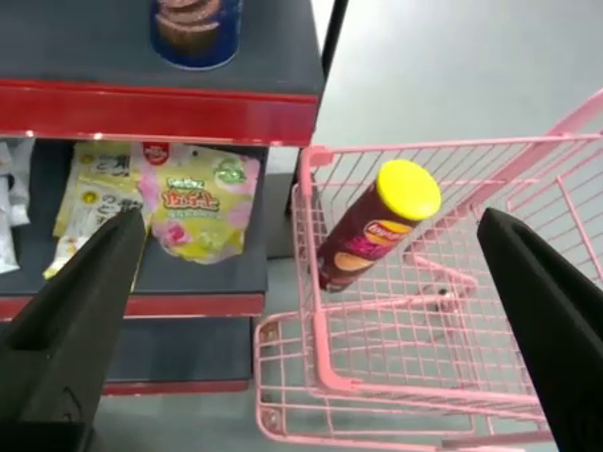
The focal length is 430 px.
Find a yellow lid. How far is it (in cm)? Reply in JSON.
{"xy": [407, 187], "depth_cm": 43.1}
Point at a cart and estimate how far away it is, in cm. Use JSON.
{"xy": [390, 370], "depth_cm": 113.3}
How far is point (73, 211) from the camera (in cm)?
67.1
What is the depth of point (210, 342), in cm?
102.7
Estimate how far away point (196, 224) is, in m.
0.619
